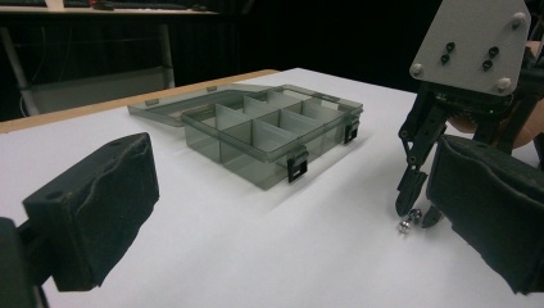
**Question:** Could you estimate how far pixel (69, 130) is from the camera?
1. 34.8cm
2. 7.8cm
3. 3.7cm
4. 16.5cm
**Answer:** 1

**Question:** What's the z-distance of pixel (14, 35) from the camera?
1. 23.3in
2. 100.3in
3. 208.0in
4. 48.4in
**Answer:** 4

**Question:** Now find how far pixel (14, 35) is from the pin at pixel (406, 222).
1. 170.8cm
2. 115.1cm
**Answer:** 1

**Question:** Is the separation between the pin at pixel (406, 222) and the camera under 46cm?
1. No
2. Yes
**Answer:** 2

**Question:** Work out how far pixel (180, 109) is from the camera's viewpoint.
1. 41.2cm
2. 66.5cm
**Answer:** 1

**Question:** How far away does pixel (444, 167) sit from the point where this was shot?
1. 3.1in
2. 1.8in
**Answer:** 1

